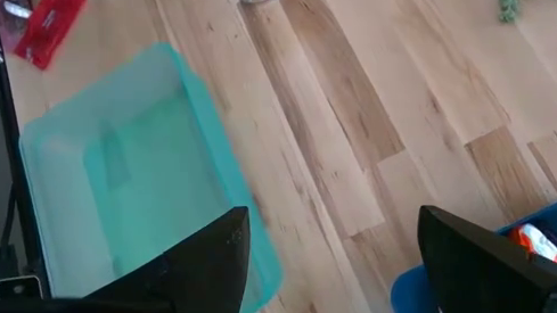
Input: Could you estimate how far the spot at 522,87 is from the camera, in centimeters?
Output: about 30.1 cm
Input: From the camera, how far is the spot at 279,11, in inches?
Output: about 15.5 in
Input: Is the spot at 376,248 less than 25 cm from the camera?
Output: no
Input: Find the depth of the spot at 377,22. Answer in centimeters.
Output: about 35.5 cm
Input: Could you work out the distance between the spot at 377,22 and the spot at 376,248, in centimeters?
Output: about 21.6 cm
